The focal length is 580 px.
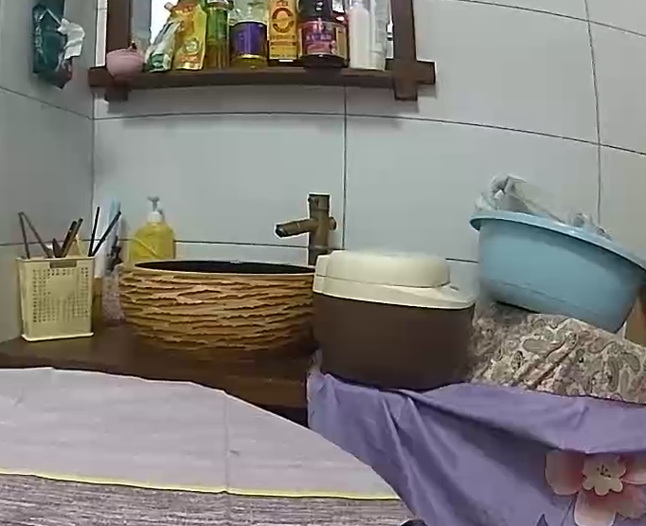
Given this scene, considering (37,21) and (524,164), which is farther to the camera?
(524,164)

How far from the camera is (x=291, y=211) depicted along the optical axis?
50.87 inches

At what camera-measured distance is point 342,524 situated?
419 mm

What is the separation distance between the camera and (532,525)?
69.1cm

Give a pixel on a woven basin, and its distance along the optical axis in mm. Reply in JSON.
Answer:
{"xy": [219, 307], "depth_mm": 870}

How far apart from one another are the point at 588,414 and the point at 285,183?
0.831 m

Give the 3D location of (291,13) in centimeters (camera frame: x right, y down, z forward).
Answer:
(-3.8, -53.7, 118.1)

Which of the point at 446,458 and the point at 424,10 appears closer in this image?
the point at 446,458

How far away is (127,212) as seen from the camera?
51.62 inches

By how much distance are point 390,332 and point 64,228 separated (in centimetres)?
77.5

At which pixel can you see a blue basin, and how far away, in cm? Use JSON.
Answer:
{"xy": [560, 279], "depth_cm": 87.7}

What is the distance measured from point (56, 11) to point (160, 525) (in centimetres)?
109.2

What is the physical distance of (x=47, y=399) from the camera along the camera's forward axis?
61.8cm

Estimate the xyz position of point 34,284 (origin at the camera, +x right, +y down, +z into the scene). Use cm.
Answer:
(-52.3, 3.0, 97.1)

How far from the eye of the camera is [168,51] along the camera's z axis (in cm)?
120.6

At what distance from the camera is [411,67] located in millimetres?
1212

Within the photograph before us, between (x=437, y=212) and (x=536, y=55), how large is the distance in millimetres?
456

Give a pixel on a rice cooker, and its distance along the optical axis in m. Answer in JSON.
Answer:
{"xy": [389, 326], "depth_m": 0.792}

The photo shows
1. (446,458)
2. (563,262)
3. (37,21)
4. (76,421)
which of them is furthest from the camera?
(37,21)

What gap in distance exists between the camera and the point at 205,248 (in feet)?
4.285
